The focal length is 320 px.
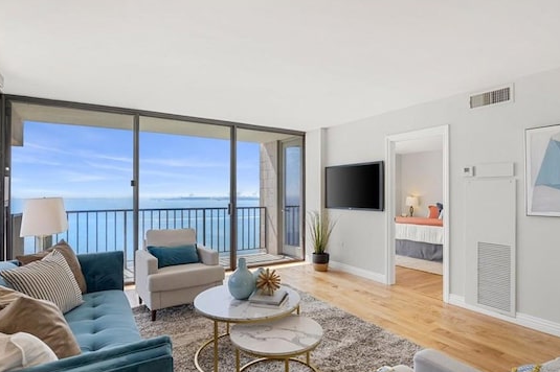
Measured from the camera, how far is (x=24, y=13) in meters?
2.12

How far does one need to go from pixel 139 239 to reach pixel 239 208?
179cm

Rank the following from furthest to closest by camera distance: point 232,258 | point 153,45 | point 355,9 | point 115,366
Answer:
1. point 232,258
2. point 153,45
3. point 355,9
4. point 115,366

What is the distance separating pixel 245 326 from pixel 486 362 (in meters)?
1.81

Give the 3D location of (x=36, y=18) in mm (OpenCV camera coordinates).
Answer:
(-1577, -1085, 2178)

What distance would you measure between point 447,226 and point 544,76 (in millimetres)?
1726

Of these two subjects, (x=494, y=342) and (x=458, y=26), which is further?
(x=494, y=342)

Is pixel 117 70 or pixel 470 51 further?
pixel 117 70

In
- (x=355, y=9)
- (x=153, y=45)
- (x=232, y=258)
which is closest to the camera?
(x=355, y=9)

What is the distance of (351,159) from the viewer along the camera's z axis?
5101mm

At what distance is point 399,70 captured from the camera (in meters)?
2.94

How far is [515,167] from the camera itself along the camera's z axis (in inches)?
122

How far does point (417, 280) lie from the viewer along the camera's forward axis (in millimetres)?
4515

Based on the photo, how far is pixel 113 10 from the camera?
6.83 ft

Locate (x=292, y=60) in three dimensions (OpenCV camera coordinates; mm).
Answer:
(109, -1062, 2759)

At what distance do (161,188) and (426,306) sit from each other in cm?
390

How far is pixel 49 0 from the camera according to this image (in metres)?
2.00

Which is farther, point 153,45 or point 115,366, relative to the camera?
point 153,45

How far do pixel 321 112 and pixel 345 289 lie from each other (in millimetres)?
2429

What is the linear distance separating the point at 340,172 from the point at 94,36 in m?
3.71

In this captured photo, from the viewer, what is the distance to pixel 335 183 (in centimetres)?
527

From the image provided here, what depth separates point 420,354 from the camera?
1.26 meters

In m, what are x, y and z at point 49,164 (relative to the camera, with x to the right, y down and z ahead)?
(-2.82, -0.26, 4.06)
